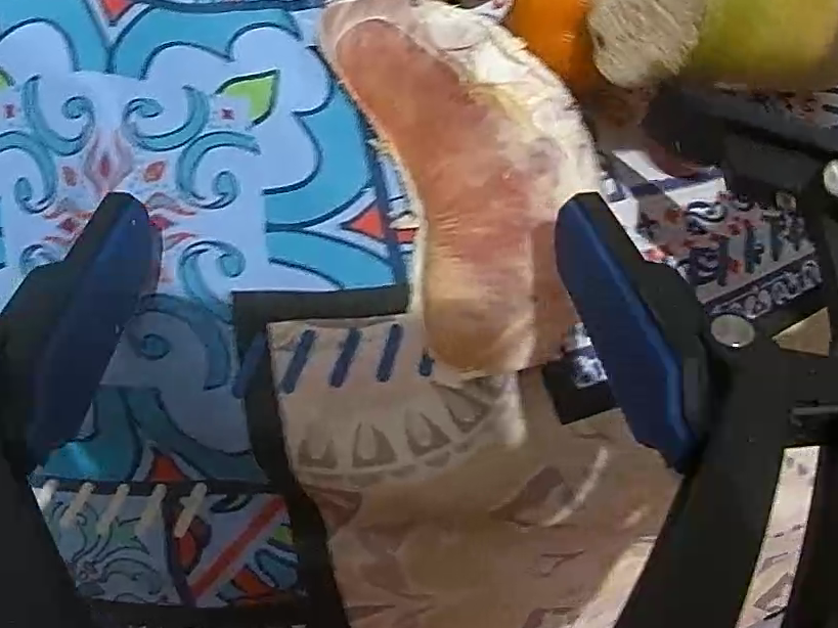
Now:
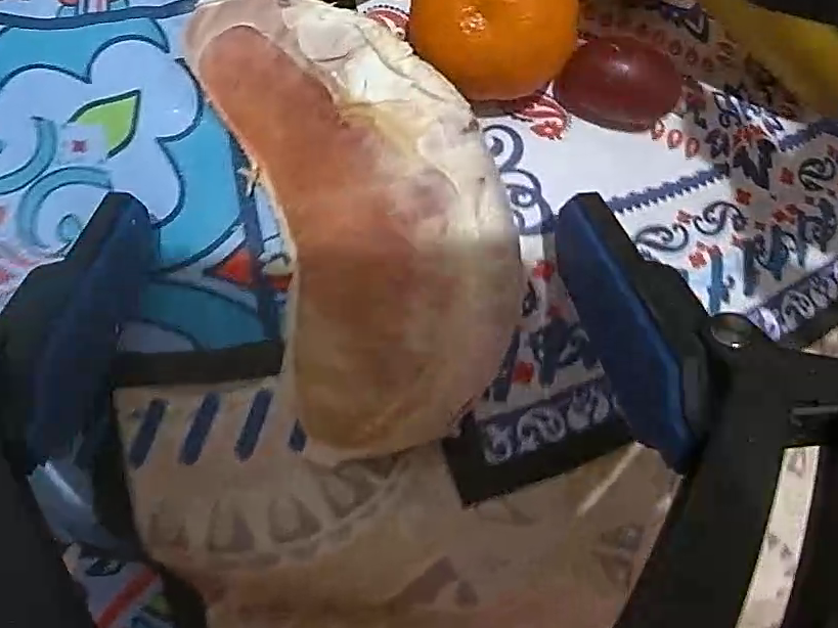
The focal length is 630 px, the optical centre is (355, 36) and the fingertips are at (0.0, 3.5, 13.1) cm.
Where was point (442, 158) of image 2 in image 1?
[552, 128]
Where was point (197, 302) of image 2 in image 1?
[335, 250]
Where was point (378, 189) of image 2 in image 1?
[499, 153]
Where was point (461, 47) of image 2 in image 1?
[558, 46]
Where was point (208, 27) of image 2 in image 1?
[344, 19]
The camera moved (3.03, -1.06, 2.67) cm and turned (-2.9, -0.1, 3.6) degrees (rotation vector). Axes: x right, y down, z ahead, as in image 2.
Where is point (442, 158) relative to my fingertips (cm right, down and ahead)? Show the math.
Same point in image 1: (552, 128)
Lens distortion: too large to triangulate
Estimated depth ~ 11.1 cm
Right of the camera = (x - centre x) * depth / focal length = (442 - 355) * 11.1 / 630 = 1.5 cm
Down from the camera = (y - centre y) * depth / focal length = (158 - 36) * 11.1 / 630 = 2.1 cm
Offset = (right, down, depth) - fingertips = (1.5, 2.1, 11.1) - (0.0, 3.5, 13.1) = (1.5, -1.4, -2.0) cm
If I closed now, would that point be between the fingertips? maybe
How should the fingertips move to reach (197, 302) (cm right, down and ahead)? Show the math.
Same point in image 1: (335, 250)
Lens distortion: too large to triangulate
Estimated depth ~ 11.5 cm
Right of the camera ~ -3.2 cm
Down from the camera ~ 5.3 cm
Offset = (right, down, depth) - fingertips = (-3.2, 5.3, 11.5) - (0.0, 3.5, 13.1) = (-3.2, 1.8, -1.6) cm
If I closed now, would that point be between the fingertips? maybe
